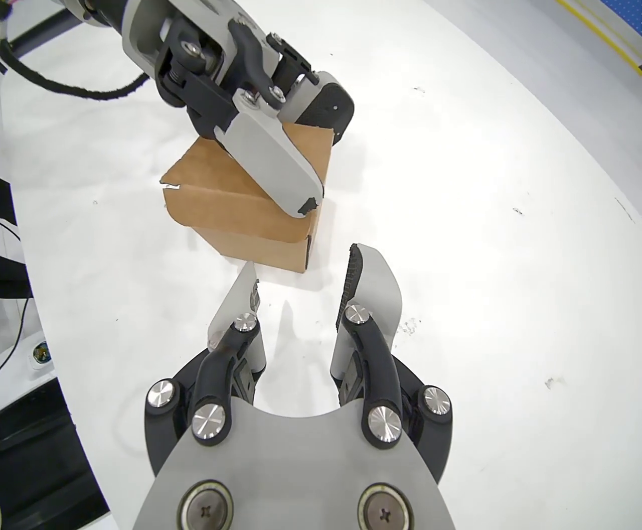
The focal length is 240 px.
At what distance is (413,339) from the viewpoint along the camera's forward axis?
20.0 cm

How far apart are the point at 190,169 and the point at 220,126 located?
0.126 feet

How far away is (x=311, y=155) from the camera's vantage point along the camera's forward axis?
14.1cm

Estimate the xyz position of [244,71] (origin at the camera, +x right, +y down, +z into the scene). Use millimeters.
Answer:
(-24, -76, 93)

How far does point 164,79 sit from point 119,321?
0.656ft

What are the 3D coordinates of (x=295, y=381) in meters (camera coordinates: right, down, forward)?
(-0.009, 0.095, 0.193)

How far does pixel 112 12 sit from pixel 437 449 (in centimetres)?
20.9

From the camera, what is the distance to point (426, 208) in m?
0.231

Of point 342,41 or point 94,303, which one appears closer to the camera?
point 94,303

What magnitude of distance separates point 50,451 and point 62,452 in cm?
3.0

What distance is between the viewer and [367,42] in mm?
291

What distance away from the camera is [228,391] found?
6.7cm

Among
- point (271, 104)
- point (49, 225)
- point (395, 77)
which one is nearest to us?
point (271, 104)

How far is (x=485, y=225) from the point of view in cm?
22.6

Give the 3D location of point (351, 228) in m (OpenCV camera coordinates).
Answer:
(0.042, -0.031, 0.226)

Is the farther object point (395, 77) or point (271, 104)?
point (395, 77)

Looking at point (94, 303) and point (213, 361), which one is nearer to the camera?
point (213, 361)

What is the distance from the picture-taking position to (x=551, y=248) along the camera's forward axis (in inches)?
8.63

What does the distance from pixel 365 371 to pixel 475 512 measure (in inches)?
8.56

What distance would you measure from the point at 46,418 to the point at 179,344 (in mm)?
621

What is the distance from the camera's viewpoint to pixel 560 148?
24.9 centimetres

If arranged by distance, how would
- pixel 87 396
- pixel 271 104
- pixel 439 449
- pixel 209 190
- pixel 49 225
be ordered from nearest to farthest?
pixel 439 449 < pixel 271 104 < pixel 209 190 < pixel 87 396 < pixel 49 225

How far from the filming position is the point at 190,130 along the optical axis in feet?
0.846
